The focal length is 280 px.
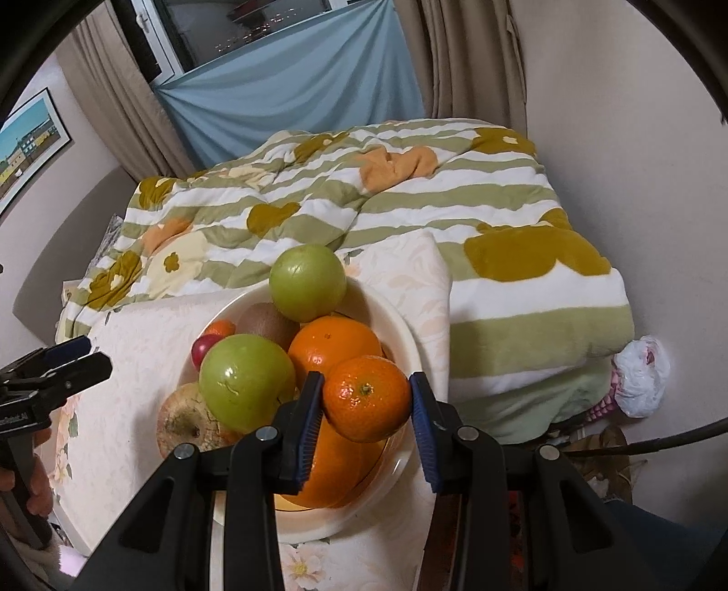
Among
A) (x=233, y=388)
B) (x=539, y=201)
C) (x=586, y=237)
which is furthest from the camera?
(x=586, y=237)

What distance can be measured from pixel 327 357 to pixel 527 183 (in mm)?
628

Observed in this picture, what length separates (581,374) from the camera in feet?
1.099

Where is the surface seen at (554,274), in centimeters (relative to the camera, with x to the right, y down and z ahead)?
(24.0, -4.7, 29.4)

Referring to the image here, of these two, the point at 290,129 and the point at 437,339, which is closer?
the point at 437,339

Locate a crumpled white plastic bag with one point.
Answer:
(641,378)

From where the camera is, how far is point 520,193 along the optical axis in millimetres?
512

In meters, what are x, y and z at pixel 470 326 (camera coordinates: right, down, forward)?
(0.134, 0.019, 0.339)

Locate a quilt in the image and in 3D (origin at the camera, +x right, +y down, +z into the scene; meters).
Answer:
[409, 200], at (0.104, -0.261, 0.617)

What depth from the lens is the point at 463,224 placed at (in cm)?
48.2

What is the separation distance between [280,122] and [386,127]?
2.115 ft

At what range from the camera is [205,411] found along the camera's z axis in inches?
5.46

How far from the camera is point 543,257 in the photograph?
0.312 meters

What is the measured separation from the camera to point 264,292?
22.9 cm

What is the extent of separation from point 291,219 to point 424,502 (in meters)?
0.551

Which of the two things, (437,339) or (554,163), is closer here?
(437,339)

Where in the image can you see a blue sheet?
[291,91]

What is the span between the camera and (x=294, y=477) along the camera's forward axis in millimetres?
64

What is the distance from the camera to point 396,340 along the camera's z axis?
0.564 feet

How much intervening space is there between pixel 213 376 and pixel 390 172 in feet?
2.229
